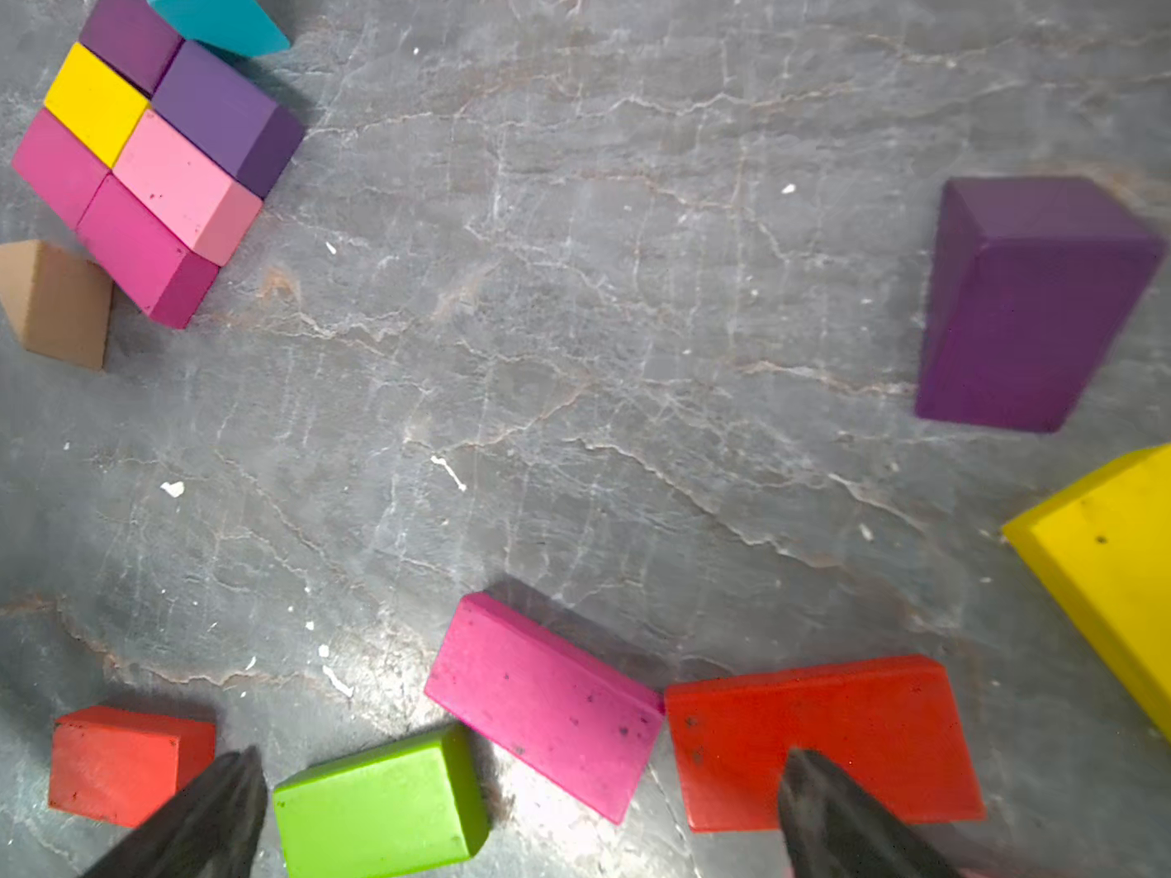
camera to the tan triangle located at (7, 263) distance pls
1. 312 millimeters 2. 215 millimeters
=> 2. 215 millimeters
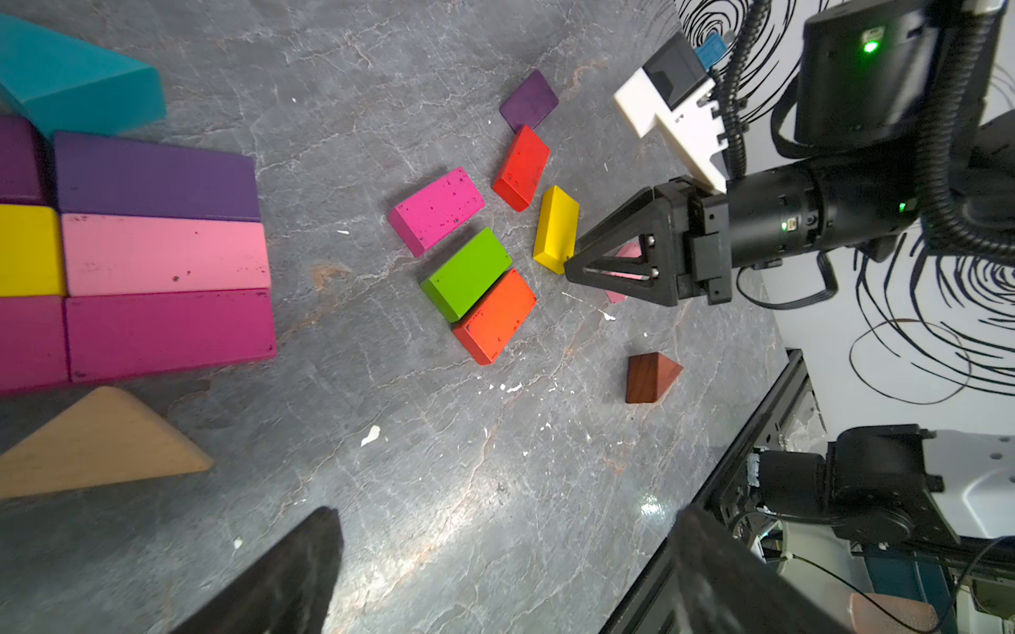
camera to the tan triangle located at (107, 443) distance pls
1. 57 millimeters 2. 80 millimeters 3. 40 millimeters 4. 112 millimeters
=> 4. 112 millimeters
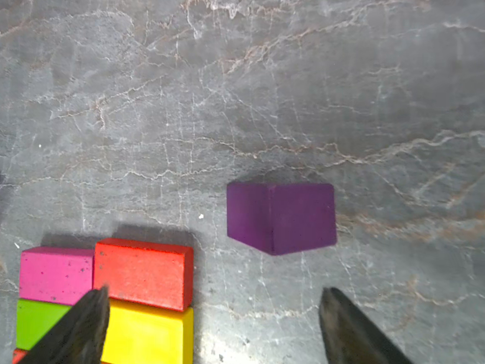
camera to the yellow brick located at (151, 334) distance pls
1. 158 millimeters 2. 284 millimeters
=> 1. 158 millimeters
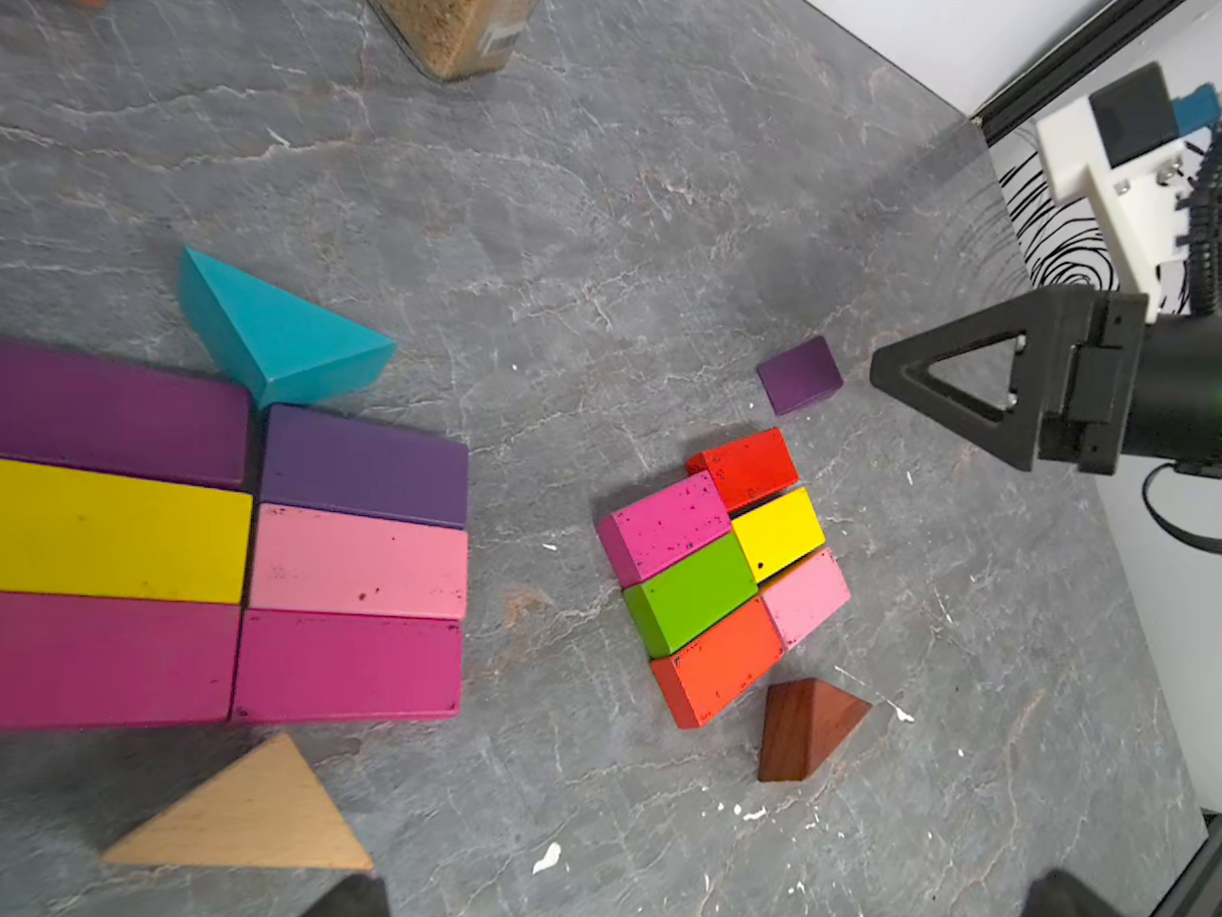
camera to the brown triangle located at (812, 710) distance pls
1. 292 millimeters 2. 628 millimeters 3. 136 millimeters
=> 1. 292 millimeters
